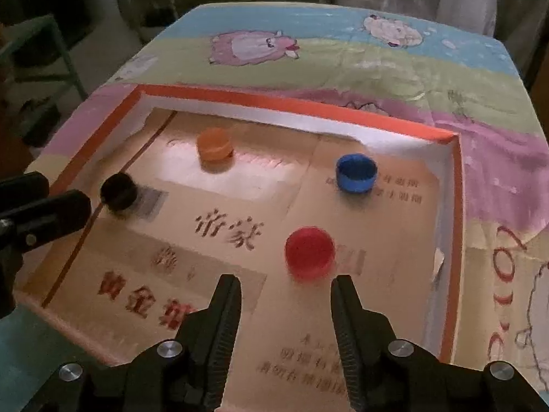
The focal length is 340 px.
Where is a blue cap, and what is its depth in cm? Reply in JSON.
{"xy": [356, 171], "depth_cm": 24.2}
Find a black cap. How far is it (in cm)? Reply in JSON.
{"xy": [119, 190], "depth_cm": 23.8}
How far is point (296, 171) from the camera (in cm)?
25.9
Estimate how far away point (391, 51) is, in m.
0.39
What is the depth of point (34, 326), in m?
0.18
